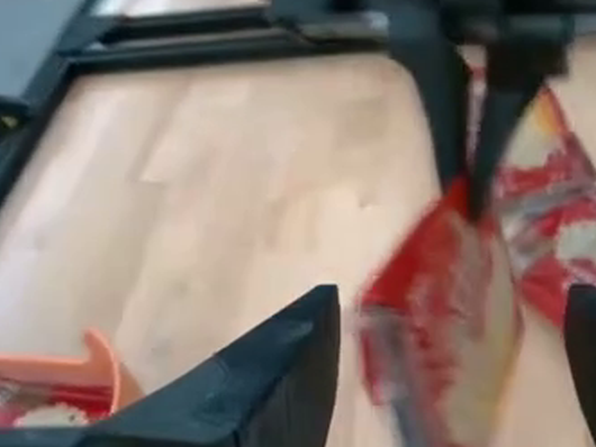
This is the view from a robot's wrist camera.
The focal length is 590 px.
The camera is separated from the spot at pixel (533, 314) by 37.3 cm.
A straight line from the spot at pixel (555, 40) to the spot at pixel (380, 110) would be 32.6 cm long.
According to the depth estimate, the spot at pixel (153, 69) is 65.9 cm from the camera.
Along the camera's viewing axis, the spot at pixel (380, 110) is 53.0 cm out.
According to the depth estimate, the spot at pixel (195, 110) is 60.1 cm from the camera.
